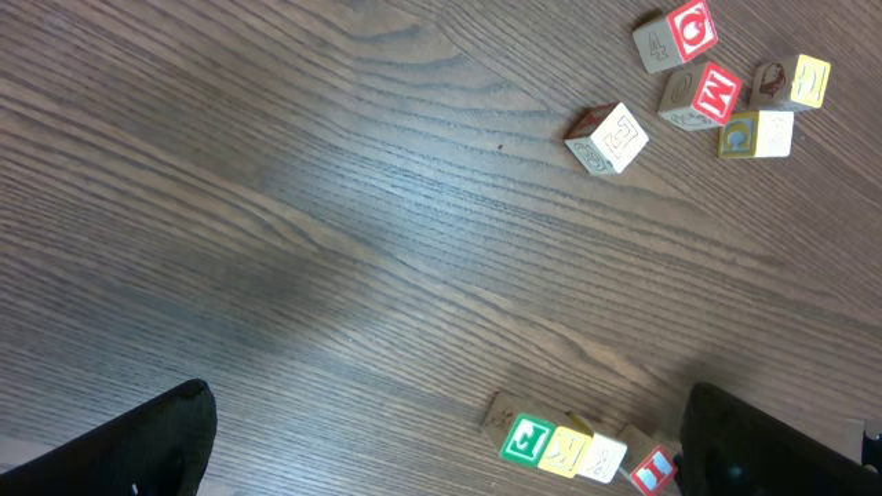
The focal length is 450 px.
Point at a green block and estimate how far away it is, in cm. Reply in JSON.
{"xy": [531, 431], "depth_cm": 27.2}
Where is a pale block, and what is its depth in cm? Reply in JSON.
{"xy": [608, 138], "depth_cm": 25.8}
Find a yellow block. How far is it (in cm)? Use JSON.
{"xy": [561, 460], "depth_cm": 28.1}
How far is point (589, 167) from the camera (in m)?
0.28
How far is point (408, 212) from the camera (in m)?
0.26
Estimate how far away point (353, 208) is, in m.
0.25
